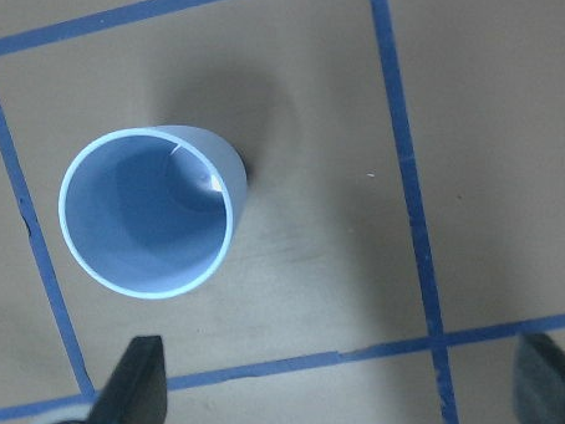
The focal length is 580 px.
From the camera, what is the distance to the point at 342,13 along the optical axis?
1.008ft

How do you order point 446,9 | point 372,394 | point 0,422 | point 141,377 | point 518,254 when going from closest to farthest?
point 141,377
point 446,9
point 518,254
point 372,394
point 0,422

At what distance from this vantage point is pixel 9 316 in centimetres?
35.8

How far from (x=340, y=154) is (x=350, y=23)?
0.071 metres

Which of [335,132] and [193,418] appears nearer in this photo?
[335,132]

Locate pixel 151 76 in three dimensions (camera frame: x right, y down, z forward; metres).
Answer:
(-0.073, -0.075, 0.321)

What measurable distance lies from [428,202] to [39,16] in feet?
0.786

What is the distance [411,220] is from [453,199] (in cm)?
2.6

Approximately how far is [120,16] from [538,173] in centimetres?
24.5

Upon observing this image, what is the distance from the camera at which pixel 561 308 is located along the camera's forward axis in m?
0.331

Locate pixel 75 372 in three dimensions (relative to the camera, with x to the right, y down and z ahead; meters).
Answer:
(-0.129, 0.100, 0.362)

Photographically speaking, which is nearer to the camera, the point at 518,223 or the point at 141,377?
the point at 141,377

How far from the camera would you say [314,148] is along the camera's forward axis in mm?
324

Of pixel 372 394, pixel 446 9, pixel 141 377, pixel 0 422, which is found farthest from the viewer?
pixel 0 422

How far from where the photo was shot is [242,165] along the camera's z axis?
32.1cm

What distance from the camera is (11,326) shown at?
0.359 m

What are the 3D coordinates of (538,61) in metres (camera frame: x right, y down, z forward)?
(0.137, -0.080, 0.306)

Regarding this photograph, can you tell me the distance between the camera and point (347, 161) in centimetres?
32.3

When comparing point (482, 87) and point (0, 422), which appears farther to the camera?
point (0, 422)

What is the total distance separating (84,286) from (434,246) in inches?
8.25

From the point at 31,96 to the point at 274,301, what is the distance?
182 millimetres

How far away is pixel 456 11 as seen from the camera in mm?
304

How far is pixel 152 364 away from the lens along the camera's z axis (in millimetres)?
126
